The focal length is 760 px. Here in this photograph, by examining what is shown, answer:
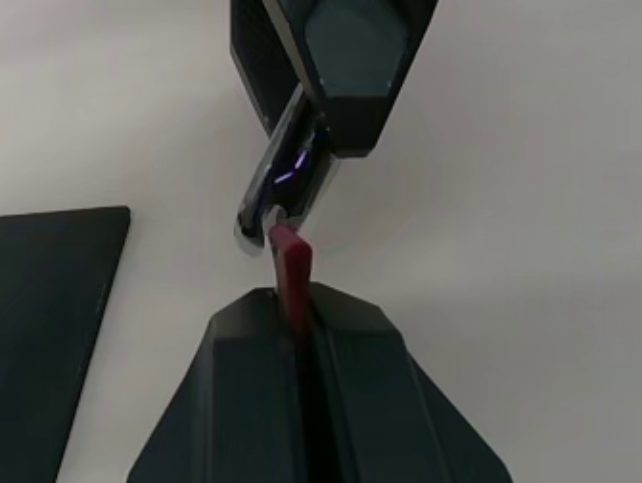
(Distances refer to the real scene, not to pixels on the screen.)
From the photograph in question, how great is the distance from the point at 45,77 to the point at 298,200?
0.569ft

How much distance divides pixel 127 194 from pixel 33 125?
5.7cm

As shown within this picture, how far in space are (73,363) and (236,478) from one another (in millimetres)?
138

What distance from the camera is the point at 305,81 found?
10.1 centimetres

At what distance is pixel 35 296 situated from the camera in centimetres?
20.1

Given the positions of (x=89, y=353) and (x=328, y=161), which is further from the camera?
(x=89, y=353)

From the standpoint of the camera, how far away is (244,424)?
0.214 ft

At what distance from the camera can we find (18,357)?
0.632 ft

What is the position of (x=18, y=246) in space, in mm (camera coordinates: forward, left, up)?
(213, 89, -2)

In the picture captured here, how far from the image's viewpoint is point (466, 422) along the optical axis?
2.80 inches

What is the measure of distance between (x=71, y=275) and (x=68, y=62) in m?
0.093

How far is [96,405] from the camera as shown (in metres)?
0.180

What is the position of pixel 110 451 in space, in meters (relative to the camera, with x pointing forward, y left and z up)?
(0.172, 0.050, -0.049)

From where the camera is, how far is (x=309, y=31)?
0.097 meters

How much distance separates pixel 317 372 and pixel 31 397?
5.30 inches

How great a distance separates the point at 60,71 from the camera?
0.254 metres

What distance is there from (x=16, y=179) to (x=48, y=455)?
0.320ft

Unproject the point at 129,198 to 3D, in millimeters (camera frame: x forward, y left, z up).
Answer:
(213, 56, 12)

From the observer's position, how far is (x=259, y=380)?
0.070 metres
